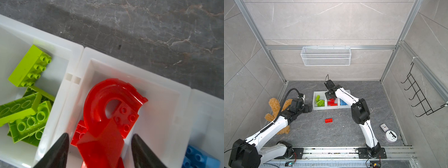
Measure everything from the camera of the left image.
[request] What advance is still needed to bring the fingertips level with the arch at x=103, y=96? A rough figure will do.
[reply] 38 millimetres in the pointing direction.
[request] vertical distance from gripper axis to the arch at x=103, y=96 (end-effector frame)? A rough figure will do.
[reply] Moving 19 millimetres up aligns it.
